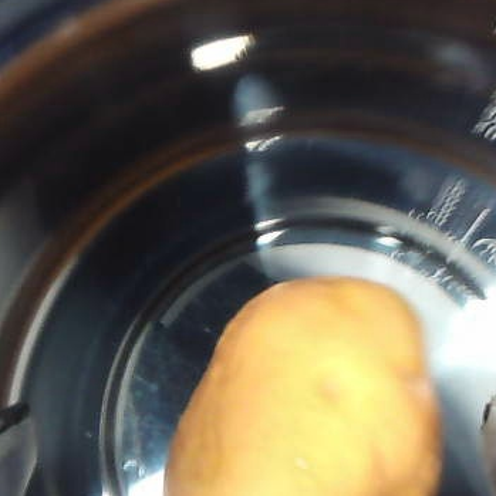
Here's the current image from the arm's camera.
What distance is the smooth oval potato at (x=304, y=448) from the robot's fingertips? (in metres)
The fingertips are 0.011 m from the smooth oval potato at (x=304, y=448).
